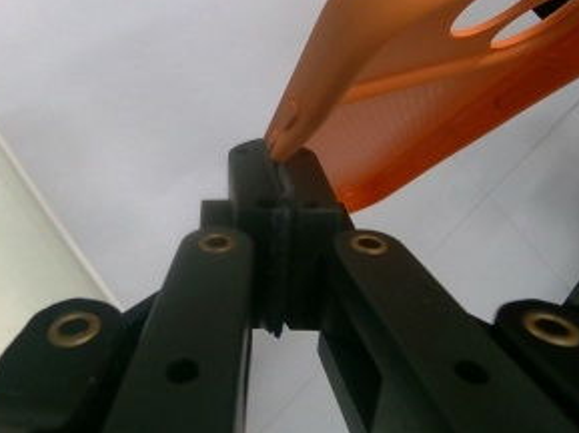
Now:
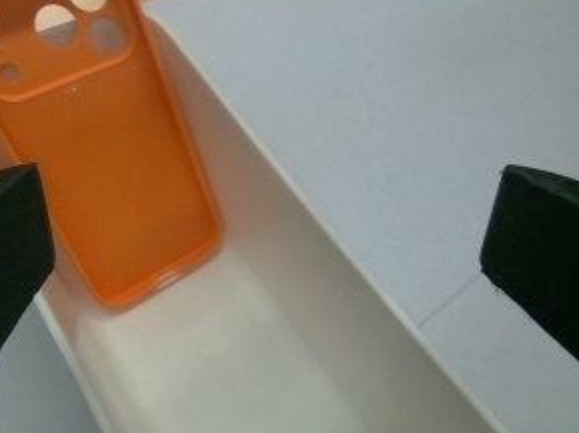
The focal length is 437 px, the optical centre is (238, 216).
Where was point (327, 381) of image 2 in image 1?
hidden
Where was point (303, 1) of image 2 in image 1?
out of view
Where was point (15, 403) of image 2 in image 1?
out of view
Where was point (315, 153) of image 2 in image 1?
[127, 137]
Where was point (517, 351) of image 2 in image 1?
hidden
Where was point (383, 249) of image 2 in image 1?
[179, 225]
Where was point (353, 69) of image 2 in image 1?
[174, 52]
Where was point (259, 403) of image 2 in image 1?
hidden
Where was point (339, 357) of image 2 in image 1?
hidden
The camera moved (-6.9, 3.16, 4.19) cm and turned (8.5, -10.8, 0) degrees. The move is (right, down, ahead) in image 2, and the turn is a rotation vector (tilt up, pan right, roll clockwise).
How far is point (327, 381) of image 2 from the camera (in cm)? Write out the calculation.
Match in image 1: hidden, so can't triangulate
Depth by eye ≈ 21.6 cm
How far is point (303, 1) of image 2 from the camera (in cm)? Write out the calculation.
Match in image 1: out of view, so can't triangulate
Depth by eye ≈ 35.2 cm
